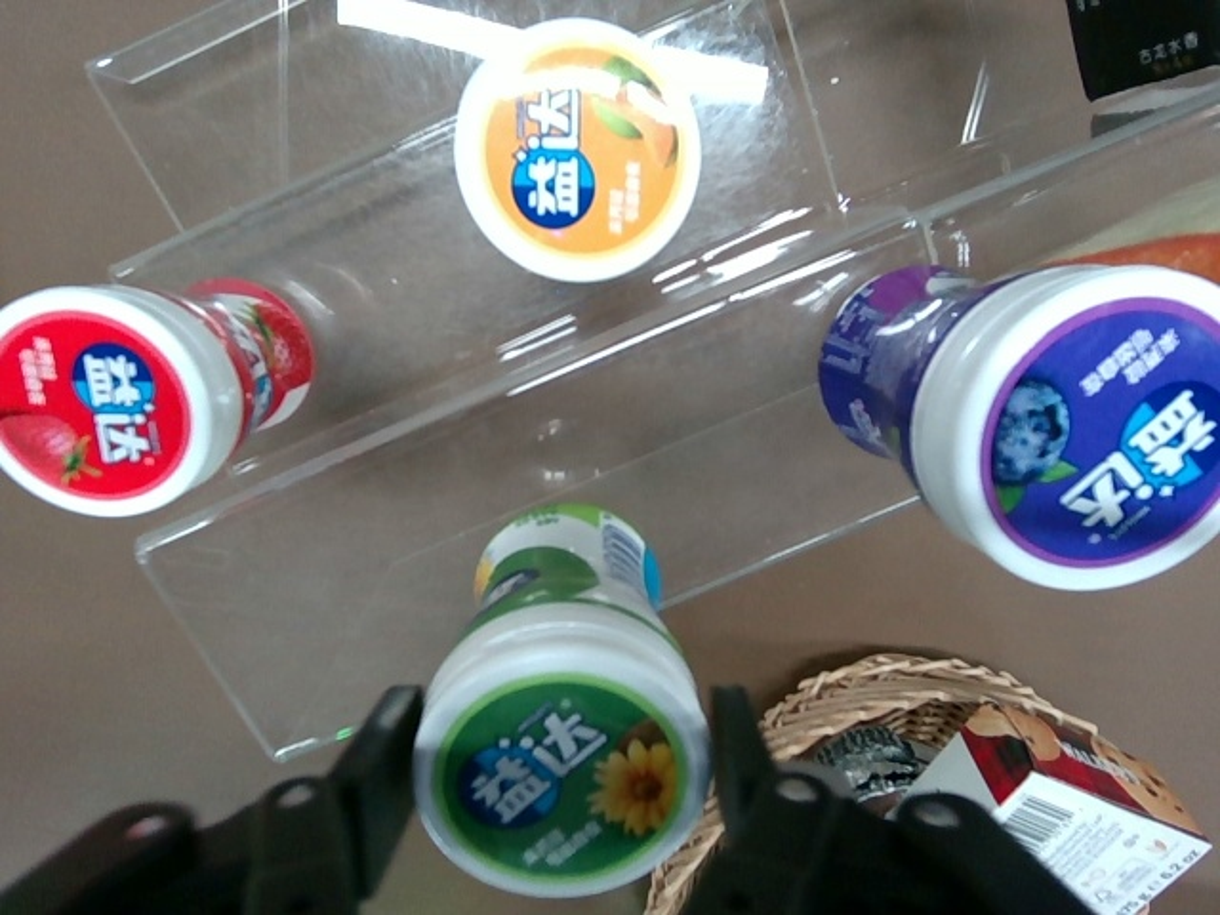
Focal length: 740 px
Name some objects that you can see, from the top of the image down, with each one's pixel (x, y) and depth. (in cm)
clear acrylic display stand: [300, 147], 31.3 cm
red labeled gum bottle: [117, 401], 16.9 cm
purple labeled gum bottle: [1062, 422], 11.7 cm
wicker basket: [929, 702], 33.5 cm
red and white box: [1098, 816], 27.0 cm

